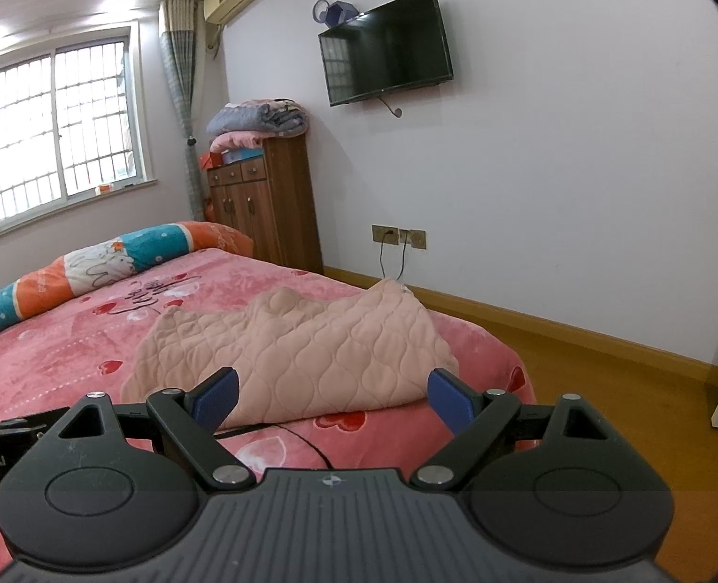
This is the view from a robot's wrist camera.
**Quick one: depth of the spot at (342, 243), in metres?**
2.02 metres

**depth of the spot at (427, 55)
Measure in metres.**
1.07 metres

**From where this photo was taken, how far away is the spot at (394, 11), in metres?**
1.04 metres

